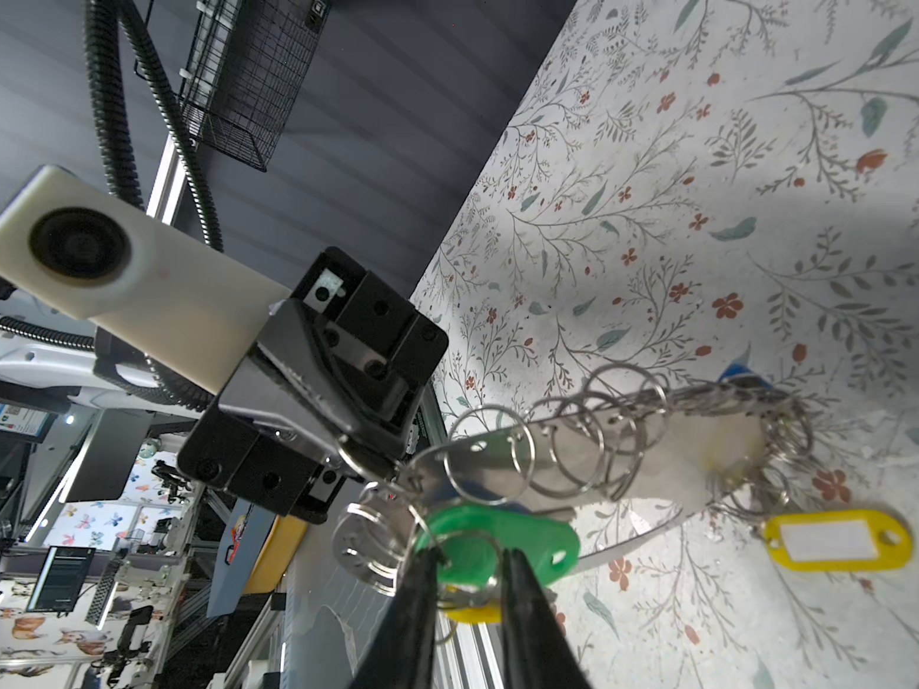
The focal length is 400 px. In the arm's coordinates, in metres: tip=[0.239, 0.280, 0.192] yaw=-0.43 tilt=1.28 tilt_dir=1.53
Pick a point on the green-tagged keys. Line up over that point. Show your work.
Green-tagged keys: pixel (530, 537)
Where the gripper would land: (769, 606)
Offset right in the picture ≈ -0.006 m
Offset up in the picture ≈ 0.010 m
Picture right, in the arm's axes = (cos(yaw), sin(yaw)) = (cos(-0.43), sin(-0.43)) = (0.909, -0.417)
Picture up, in the arm's axes = (-sin(yaw), cos(yaw)) = (0.417, 0.909)
Move = offset right × picture right + offset up × picture up = -0.006 × (0.909, -0.417) + 0.010 × (0.417, 0.909) = (-0.001, 0.012) m
New position = tip + move = (0.239, 0.280) + (-0.001, 0.012) = (0.238, 0.292) m
Distance to move = √((-0.001)² + 0.012²) = 0.012 m
Lined up already (within 0.02 m)? 0.012 < 0.02, so yes
